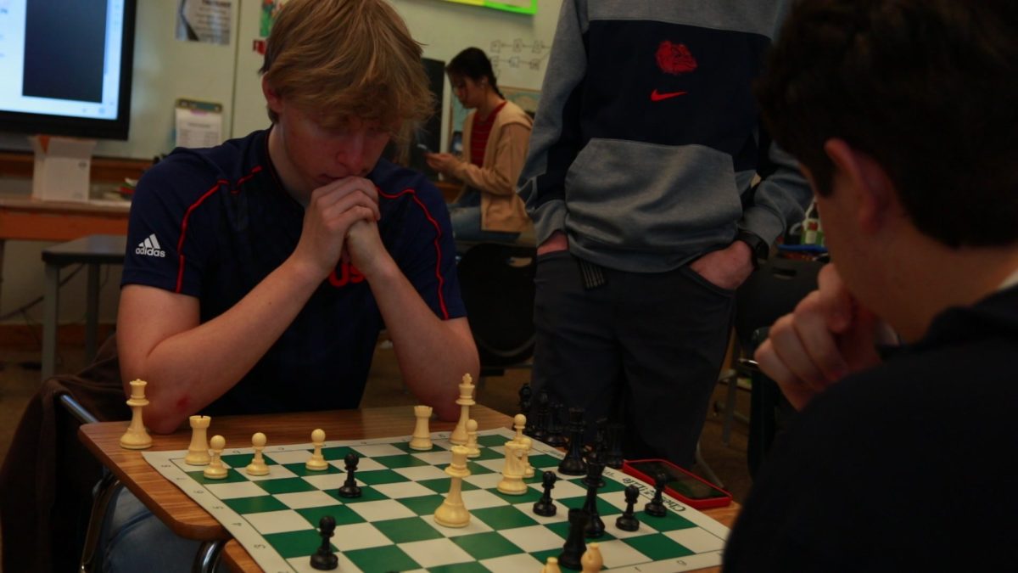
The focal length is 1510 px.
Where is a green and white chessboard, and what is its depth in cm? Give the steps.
Position in the image: (416, 502)
Endpoints: (142, 454), (724, 536)
Size in the image = sqrt((724 - 142)^2 + (536 - 454)^2) = 588 px
Actual size ≈ 65.3 cm
Distance from the camera = focal length * actual size / size in the image = 1510 * 65.3 / 588 = 167.7 cm
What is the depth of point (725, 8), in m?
2.501
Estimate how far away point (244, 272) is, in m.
2.179
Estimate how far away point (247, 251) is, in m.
2.173
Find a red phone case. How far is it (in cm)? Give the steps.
Position in the image: (673, 492)
Endpoints: (623, 462), (729, 502)
Size in the image = sqrt((729 - 623)^2 + (502 - 462)^2) = 113 px
Actual size ≈ 13.8 cm
Distance from the camera = focal length * actual size / size in the image = 1510 * 13.8 / 113 = 184.4 cm
